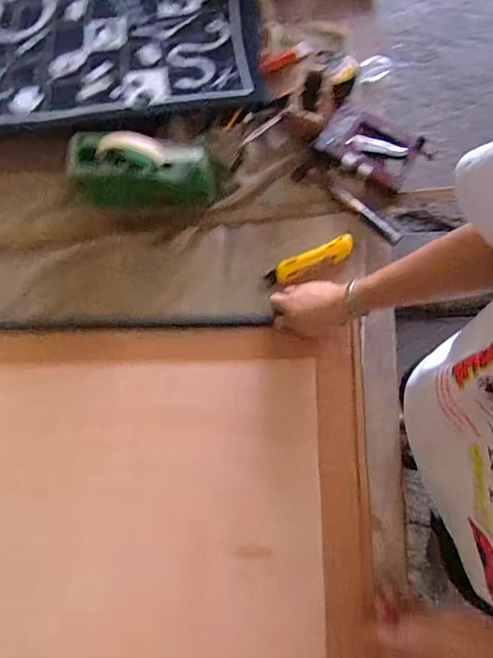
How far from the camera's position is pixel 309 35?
82.8 centimetres

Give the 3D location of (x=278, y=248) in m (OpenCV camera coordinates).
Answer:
(0.056, -0.136, 0.779)

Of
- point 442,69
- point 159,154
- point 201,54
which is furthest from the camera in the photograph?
point 442,69

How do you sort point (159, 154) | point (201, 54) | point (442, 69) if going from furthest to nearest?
point (442, 69)
point (201, 54)
point (159, 154)

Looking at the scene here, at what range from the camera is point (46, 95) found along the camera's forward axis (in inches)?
31.12

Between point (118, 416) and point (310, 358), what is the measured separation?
0.290m

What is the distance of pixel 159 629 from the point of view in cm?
69.5

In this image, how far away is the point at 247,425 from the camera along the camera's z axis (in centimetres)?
70.3

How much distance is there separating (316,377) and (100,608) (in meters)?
0.431

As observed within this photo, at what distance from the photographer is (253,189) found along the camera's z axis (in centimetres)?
76.0

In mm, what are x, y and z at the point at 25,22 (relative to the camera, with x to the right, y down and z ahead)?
(-399, -562, 867)

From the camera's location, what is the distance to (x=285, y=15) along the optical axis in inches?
32.74

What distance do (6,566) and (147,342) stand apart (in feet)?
1.169

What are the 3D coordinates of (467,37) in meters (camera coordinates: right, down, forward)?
(0.880, -1.164, 1.682)

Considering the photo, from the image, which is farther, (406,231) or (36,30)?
(36,30)

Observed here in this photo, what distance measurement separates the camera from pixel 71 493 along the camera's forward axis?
2.412 feet

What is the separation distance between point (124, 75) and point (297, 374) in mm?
575

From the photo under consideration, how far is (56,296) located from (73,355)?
10.5 centimetres

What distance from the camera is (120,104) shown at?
30.04 inches

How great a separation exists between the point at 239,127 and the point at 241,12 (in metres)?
0.240

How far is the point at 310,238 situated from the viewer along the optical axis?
2.517 ft

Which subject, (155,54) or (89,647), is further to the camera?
(155,54)
